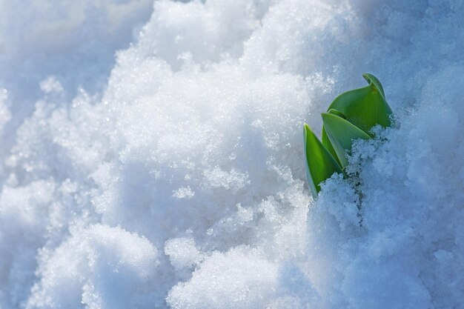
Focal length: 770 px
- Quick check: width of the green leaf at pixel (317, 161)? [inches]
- 0.7 in.
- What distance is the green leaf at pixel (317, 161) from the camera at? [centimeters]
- 47.3 cm.
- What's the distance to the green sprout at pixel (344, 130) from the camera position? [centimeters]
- 46.3 cm.
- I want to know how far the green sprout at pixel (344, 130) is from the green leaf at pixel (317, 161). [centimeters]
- 2.7 cm.
